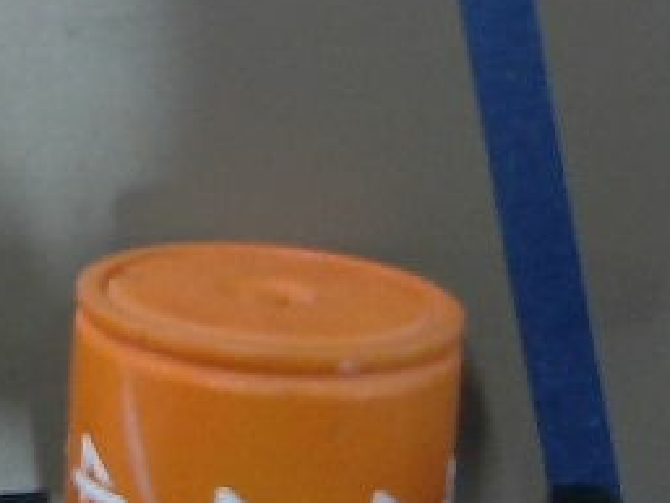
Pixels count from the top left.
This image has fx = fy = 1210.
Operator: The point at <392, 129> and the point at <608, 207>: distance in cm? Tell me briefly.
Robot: About 3.2 cm.
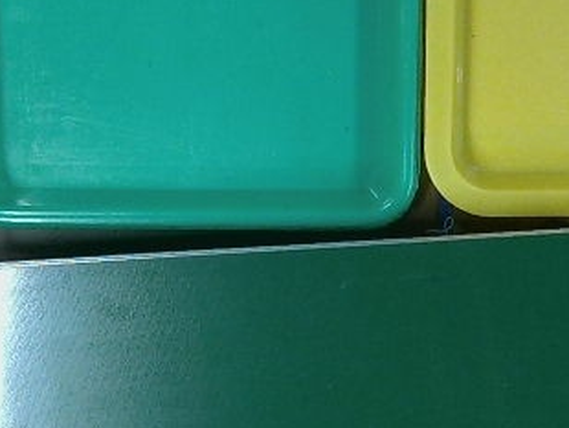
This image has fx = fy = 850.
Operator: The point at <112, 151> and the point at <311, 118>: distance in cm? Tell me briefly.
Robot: About 11.3 cm.
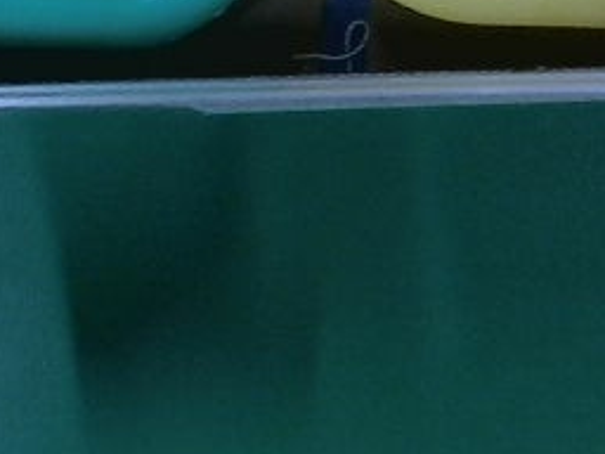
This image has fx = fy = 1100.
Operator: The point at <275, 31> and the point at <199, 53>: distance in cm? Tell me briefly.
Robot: About 1.7 cm.
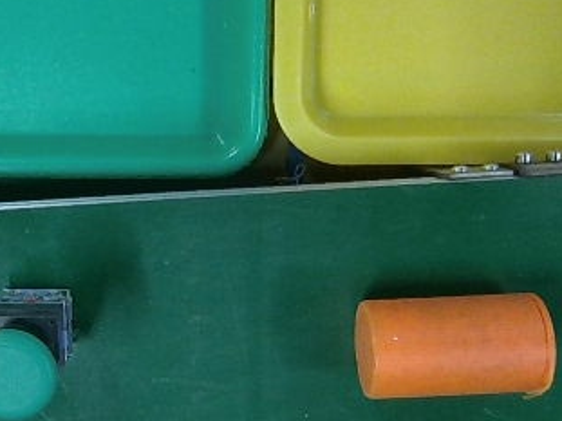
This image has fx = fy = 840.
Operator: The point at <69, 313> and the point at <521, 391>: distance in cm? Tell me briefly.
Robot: About 21.3 cm.
